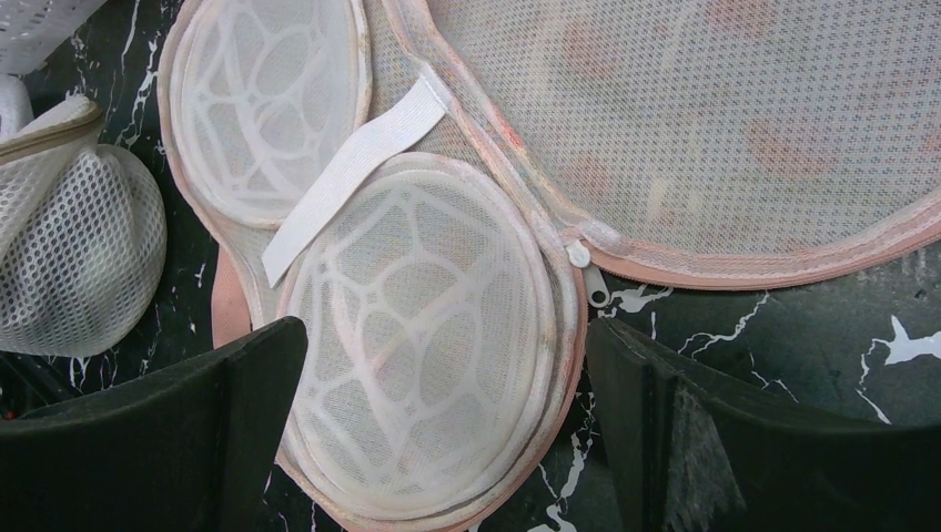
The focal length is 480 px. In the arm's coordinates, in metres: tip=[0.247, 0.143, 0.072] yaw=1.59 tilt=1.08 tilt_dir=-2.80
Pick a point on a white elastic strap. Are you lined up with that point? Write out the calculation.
White elastic strap: pixel (350, 172)
Where the gripper would land if lowered straight down: (496, 325)
Offset right in the picture ≈ -0.073 m
Offset up in the picture ≈ 0.070 m
Picture right, in the arm's axes = (cos(yaw), sin(yaw)) = (cos(1.59), sin(1.59)) = (-0.019, 1.000)
Picture up, in the arm's axes = (-sin(yaw), cos(yaw)) = (-1.000, -0.019)
Move = offset right × picture right + offset up × picture up = -0.073 × (-0.019, 1.000) + 0.070 × (-1.000, -0.019) = (-0.069, -0.074) m
Goal = tip + move = (0.247, 0.143) + (-0.069, -0.074) = (0.178, 0.069) m
Length of the move = √((-0.069)² + (-0.074)²) = 0.101 m
Lined up (within 0.02 m)? 0.101 ≥ 0.02, so no
